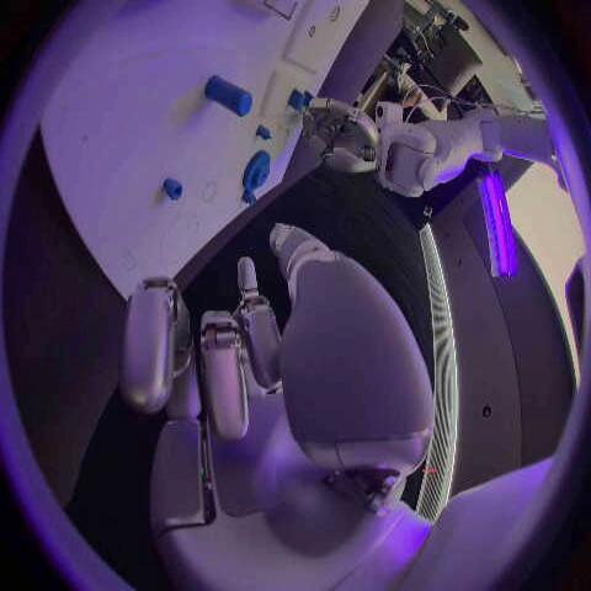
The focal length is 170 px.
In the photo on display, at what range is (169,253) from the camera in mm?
172

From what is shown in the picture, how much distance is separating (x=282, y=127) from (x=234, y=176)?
113mm

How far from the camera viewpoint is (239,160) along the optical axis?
0.194 meters

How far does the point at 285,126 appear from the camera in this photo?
0.226 m

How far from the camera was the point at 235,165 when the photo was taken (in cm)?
19.4

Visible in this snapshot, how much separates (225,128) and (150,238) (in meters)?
0.120

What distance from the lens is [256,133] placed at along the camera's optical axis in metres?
0.183

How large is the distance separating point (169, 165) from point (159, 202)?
1.17 inches

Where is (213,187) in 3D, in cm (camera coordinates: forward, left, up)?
(18.1, 9.9, 11.0)

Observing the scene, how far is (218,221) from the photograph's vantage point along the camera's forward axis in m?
0.244

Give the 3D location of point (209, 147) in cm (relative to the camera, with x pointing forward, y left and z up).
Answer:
(13.1, 8.3, 12.1)

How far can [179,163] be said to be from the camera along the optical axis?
4.30 inches

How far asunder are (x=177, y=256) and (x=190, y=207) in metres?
0.063

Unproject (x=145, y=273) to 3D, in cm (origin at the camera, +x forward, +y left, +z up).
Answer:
(14.7, 16.8, 1.9)

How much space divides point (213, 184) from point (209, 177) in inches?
0.51

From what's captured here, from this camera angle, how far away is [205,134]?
115mm

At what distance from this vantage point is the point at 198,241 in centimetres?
22.6

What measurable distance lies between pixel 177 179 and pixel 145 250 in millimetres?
69
